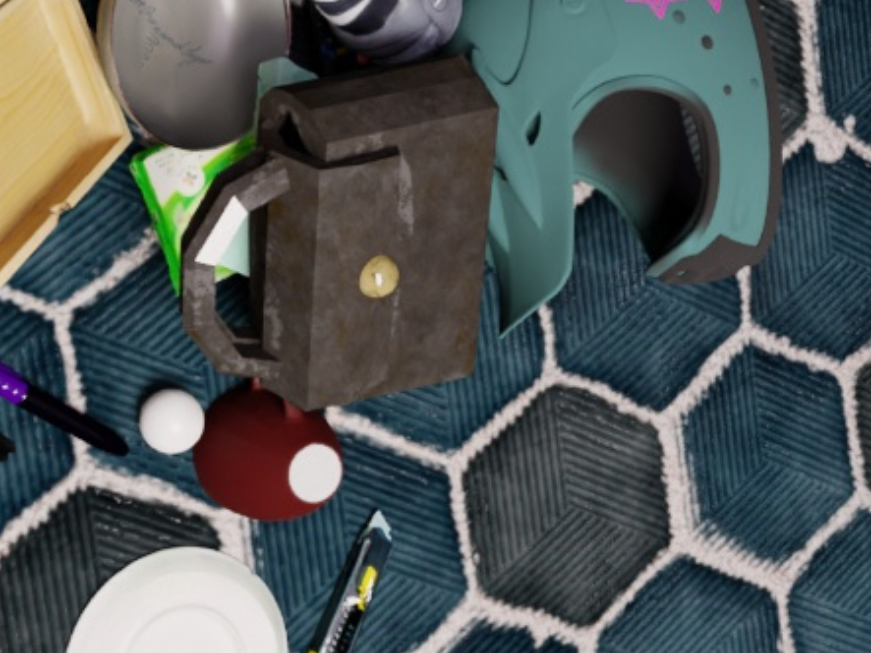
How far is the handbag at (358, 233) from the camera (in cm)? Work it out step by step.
Edge pixels: (345, 72), (343, 406)
Actual size ≈ 19.5 cm
Size in pixels = √((345 − 343)² + (406 − 72)²) = 334 px
Focal length ≈ 1800 px
Distance from the camera = focal length × actual size ÷ size in pixels = 1800 × 19.5 ÷ 334 = 105.1 cm
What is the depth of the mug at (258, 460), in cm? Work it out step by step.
Edge pixels: (192, 453), (341, 454)
Actual size ≈ 9.4 cm
Size in pixels = √((341 − 192)² + (454 − 453)²) = 149 px
Distance from the camera = focal length × actual size ÷ size in pixels = 1800 × 9.4 ÷ 149 = 113.6 cm
